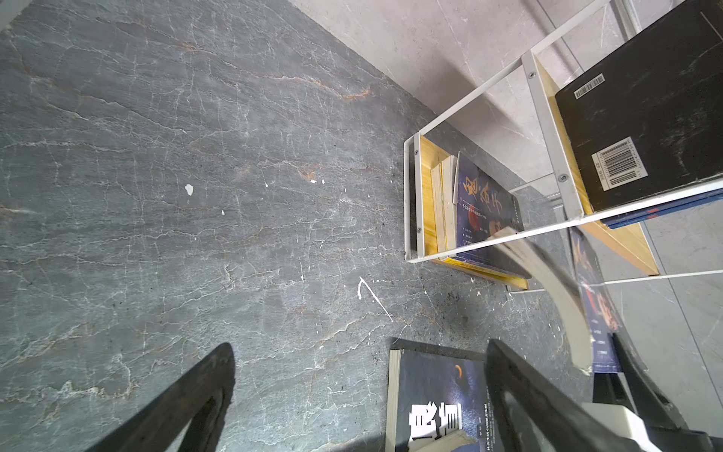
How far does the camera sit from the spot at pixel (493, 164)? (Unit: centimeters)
about 65.3 centimeters
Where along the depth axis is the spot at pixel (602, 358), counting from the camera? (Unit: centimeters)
about 22.1 centimeters
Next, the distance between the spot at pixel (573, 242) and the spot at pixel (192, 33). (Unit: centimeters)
about 44.1 centimeters
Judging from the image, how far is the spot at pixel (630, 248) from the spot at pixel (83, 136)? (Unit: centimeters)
about 54.2 centimeters
